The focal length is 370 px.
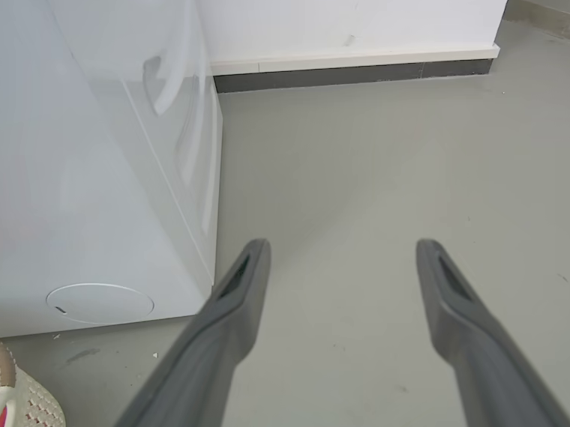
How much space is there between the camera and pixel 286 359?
0.50 m

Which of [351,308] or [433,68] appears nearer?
[351,308]

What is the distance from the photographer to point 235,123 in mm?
852

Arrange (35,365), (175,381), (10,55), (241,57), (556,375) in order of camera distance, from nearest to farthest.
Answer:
(175,381) → (10,55) → (556,375) → (35,365) → (241,57)

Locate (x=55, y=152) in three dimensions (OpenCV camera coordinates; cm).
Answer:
(-16.7, -4.5, 29.5)

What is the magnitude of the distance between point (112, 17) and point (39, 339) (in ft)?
1.47

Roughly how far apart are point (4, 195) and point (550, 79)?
1116mm

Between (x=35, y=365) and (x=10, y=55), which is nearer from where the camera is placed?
(x=10, y=55)

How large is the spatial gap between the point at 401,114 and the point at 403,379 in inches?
22.95

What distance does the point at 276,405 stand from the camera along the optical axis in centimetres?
46.0

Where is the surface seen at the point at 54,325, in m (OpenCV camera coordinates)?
(-0.292, 0.144, 0.503)

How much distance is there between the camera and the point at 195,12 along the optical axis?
701mm

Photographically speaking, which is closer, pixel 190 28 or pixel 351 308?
pixel 351 308

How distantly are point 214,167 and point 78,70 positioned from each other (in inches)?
16.98

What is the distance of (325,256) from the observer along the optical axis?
0.60 meters

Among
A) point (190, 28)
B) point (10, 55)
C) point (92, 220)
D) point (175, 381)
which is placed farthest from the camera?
point (190, 28)

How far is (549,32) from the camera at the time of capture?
1041mm

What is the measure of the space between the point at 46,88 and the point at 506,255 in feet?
2.02

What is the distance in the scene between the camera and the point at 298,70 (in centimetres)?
89.4

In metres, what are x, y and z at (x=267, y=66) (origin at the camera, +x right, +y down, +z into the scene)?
(-0.039, -0.342, 0.882)

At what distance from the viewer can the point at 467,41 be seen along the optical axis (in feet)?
2.75

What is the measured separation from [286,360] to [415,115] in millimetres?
608

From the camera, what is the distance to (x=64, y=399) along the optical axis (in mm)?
491
